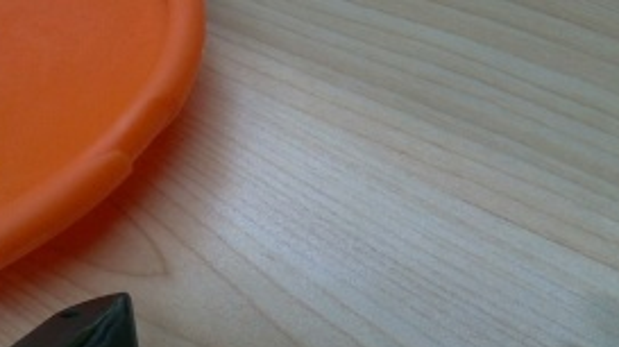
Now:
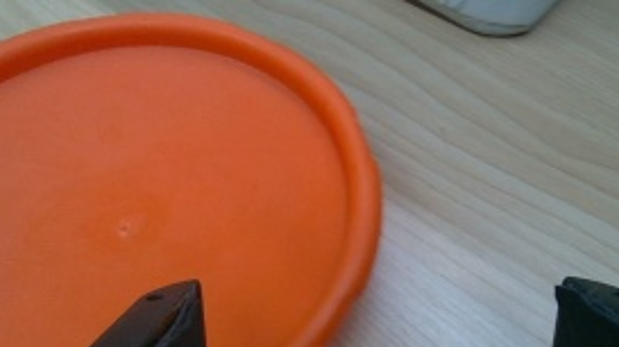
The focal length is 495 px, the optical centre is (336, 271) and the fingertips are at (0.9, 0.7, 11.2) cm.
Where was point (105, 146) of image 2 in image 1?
out of view
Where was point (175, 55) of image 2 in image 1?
out of view
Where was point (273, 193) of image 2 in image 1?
[94, 40]
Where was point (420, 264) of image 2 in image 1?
[268, 98]
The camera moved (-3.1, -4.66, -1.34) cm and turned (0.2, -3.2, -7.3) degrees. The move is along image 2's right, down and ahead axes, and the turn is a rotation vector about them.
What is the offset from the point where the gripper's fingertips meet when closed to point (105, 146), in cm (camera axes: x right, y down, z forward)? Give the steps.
Match in image 1: out of view, so can't triangulate
Estimated depth ≈ 15.8 cm
Right of the camera = (x − centre x) × depth ÷ focal length = (105 − 336) × 15.8 ÷ 495 = -7.4 cm
Down from the camera = (y − centre y) × depth ÷ focal length = (146 − 271) × 15.8 ÷ 495 = -4.0 cm
From the fingertips = (right, down, depth) − fingertips = (-7.4, -4.0, 15.8) − (0.9, 0.7, 11.2) = (-8.3, -4.7, 4.6) cm
Between the fingers? no
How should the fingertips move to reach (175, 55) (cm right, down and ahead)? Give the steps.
Match in image 1: out of view, so can't triangulate
Estimated depth ≈ 16.6 cm
Right of the camera = (x − centre x) × depth ÷ focal length = (175 − 336) × 16.6 ÷ 495 = -5.4 cm
Down from the camera = (y − centre y) × depth ÷ focal length = (55 − 271) × 16.6 ÷ 495 = -7.2 cm
From the fingertips = (right, down, depth) − fingertips = (-5.4, -7.2, 16.6) − (0.9, 0.7, 11.2) = (-6.3, -7.9, 5.4) cm
Between the fingers? no
